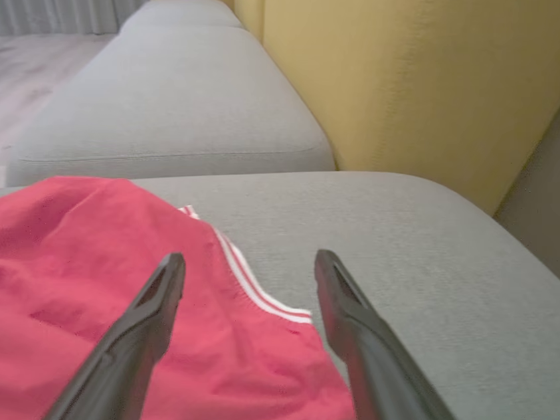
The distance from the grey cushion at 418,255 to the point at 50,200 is thirty-one centimetres.
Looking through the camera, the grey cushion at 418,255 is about thirty centimetres away.
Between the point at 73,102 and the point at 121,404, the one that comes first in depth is the point at 121,404.
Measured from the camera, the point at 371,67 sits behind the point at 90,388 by forty-seven centimetres.
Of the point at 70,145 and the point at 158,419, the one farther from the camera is the point at 70,145.
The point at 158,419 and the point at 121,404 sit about twelve centimetres from each other.
